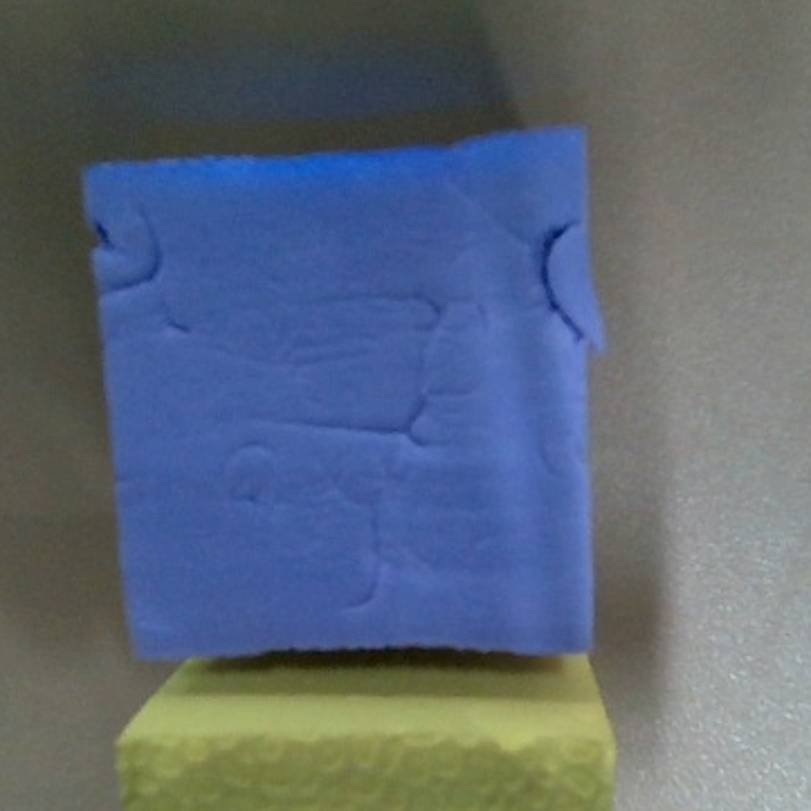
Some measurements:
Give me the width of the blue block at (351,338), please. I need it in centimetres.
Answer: Probably around 5.8 centimetres.
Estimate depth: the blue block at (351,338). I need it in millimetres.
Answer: That's 104 millimetres.
